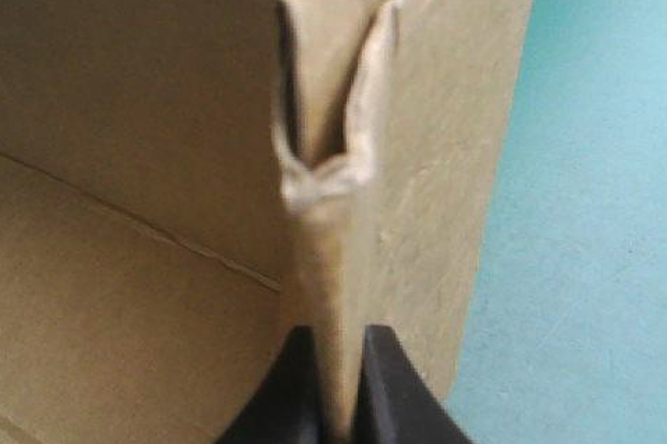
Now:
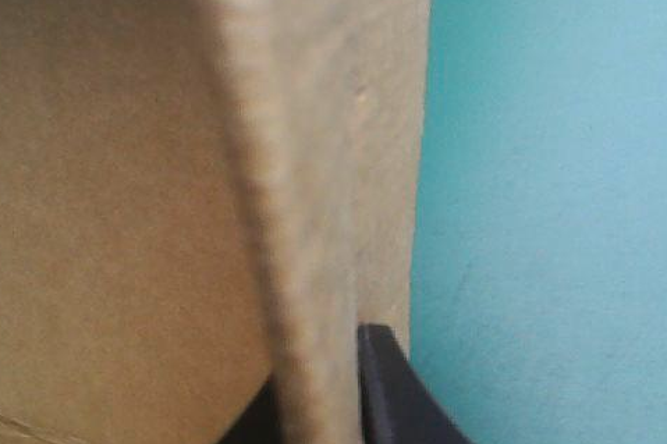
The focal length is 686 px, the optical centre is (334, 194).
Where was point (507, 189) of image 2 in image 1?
[540, 83]
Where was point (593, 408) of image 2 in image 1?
[594, 291]
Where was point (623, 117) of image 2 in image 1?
out of view
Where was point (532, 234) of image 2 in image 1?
[558, 125]
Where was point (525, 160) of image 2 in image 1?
[564, 63]
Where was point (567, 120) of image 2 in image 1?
[613, 40]
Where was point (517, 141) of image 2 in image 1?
[559, 46]
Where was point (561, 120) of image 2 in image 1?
[608, 39]
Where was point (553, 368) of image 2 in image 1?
[557, 246]
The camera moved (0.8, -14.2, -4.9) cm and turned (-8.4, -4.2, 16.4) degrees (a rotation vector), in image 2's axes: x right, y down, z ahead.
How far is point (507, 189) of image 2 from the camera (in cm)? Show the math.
In image 1: (540, 83)
Lens distortion: small
With the camera's turn undone = (540, 83) rotated by (8.4, 4.2, -16.4) degrees = (548, -92)
Parallax in y = -92 - 189 = -281 px
Pixels from centre = -92 - 194 = -286 px
Depth = (focal length * move down - pixels from centre * move ahead) / parallax = (686 * (-14.2) - (-286) * (-4.9)) / (-281) = (-9741.2 - 1401.4) / (-281) = -11142.6 / (-281) = 39.7 cm
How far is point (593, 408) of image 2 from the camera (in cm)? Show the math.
In image 1: (594, 291)
Lens distortion: small
With the camera's turn undone = (594, 291) rotated by (8.4, 4.2, -16.4) degrees = (655, 106)
Parallax in y = 106 - 408 = -302 px
Pixels from centre = 106 - 194 = -88 px
Depth = (focal length * move down - pixels from centre * move ahead) / parallax = (686 * (-14.2) - (-88) * (-4.9)) / (-302) = (-9741.2 - 431.2) / (-302) = -10172.4 / (-302) = 33.7 cm
